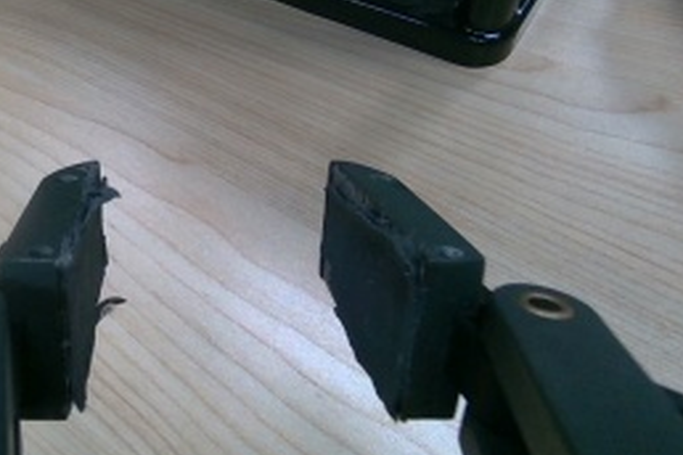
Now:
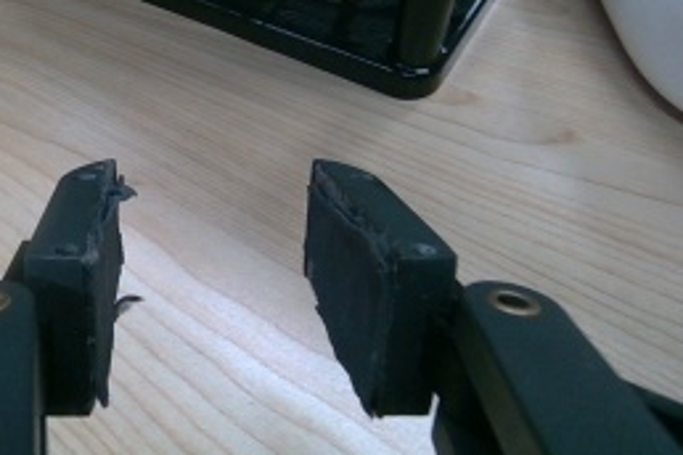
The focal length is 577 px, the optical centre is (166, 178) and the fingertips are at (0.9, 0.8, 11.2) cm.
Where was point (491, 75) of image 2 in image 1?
[569, 38]
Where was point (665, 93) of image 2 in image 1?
out of view
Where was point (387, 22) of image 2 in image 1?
out of view
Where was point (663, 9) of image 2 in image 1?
out of view
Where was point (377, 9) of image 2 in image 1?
out of view
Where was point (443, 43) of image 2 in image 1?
[518, 5]
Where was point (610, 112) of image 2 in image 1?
out of view
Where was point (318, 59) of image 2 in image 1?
[378, 26]
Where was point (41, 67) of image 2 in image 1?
[77, 41]
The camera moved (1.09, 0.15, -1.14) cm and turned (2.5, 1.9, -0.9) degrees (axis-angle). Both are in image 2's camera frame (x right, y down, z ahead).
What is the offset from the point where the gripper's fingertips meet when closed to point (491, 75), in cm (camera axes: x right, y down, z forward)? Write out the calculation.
In image 1: (569, 38)
Lens distortion: small
With the camera's turn undone = (569, 38) rotated by (-2.5, -1.9, 0.9) degrees = (540, 73)
Disparity in x = 540 - 491 = 49 px
Pixels from centre = 540 - 166 = 374 px
Depth = (focal length × move right - pixels from centre × move ahead) / disparity = (577 × 1.09 - 374 × (-1.14)) / 49 = (628.93 - (-426.36)) / 49 = 1055.29 / 49 = 21.5 cm
Right of the camera = (x - centre x) × depth / focal length = (491 - 166) × 21.5 / 577 = 12.1 cm
Down from the camera = (y - centre y) × depth / focal length = (75 - 178) × 21.5 / 577 = -3.8 cm
From the fingertips = (right, down, depth) - fingertips = (12.1, -3.8, 21.5) - (0.9, 0.8, 11.2) = (11.2, -4.6, 10.3) cm
Between the fingers? no
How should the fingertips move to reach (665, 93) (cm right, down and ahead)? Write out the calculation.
In image 1: out of view, so can't triangulate
Estimated depth ≈ 18.6 cm
Right of the camera ≈ 16.3 cm
Down from the camera ≈ -2.8 cm
From the fingertips = (right, down, depth) - fingertips = (16.3, -2.8, 18.6) - (0.9, 0.8, 11.2) = (15.4, -3.6, 7.4) cm
Between the fingers? no
